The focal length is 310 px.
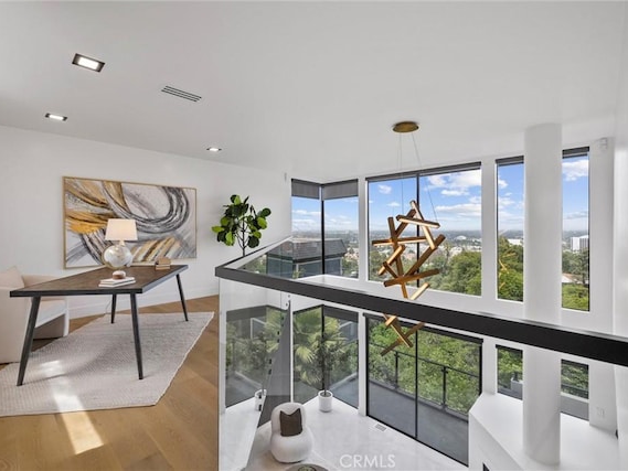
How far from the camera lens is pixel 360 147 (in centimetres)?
450

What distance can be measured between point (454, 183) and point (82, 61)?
18.0 feet

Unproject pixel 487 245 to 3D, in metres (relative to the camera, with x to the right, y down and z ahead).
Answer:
(2.85, 0.16, 5.13)

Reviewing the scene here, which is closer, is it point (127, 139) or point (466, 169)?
point (127, 139)

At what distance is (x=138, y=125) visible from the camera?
3.54 metres

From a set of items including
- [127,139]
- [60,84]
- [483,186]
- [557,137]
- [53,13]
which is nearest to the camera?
[53,13]

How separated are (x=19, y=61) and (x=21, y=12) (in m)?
0.67

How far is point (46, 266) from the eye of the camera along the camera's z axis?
12.7ft

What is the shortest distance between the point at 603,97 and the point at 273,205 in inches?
201

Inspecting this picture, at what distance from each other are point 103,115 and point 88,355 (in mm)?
2449

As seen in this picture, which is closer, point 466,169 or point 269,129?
point 269,129

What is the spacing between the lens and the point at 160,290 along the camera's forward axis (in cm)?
476

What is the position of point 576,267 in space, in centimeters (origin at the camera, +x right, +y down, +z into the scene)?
(368, 45, 440)

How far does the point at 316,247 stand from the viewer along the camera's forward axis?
291 inches

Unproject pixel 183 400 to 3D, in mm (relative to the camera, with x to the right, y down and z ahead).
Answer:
(-903, 1145, 2101)

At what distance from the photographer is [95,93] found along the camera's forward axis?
272 cm

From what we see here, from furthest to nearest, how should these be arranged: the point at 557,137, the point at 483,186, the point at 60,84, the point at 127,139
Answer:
the point at 483,186, the point at 127,139, the point at 557,137, the point at 60,84

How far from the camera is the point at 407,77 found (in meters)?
2.42

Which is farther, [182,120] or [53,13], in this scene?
[182,120]

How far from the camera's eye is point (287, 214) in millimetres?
6823

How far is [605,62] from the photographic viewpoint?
86.1 inches

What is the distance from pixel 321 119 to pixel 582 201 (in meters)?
3.89

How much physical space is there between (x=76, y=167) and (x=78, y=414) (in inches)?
134
